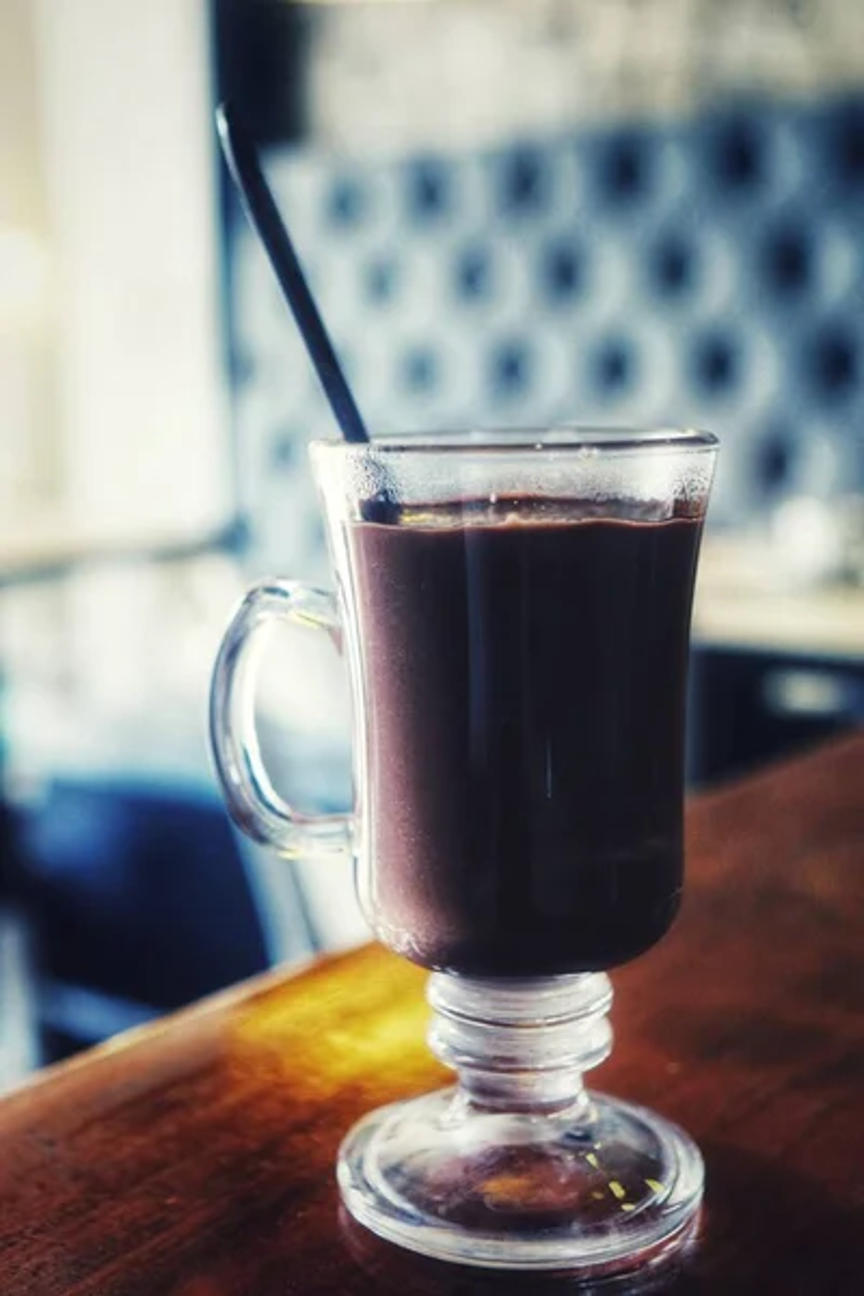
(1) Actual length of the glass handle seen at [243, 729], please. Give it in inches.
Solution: 2.0 inches
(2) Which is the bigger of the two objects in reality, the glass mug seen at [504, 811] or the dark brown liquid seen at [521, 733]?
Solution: the glass mug
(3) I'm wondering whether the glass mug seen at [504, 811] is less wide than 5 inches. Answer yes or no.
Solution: yes
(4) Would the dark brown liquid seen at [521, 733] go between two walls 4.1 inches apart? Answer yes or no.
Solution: yes
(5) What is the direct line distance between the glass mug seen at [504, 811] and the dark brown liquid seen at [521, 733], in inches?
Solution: 0.6 inches
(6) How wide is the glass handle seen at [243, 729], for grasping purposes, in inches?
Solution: 1.1 inches
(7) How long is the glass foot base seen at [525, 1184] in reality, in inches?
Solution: 2.5 inches
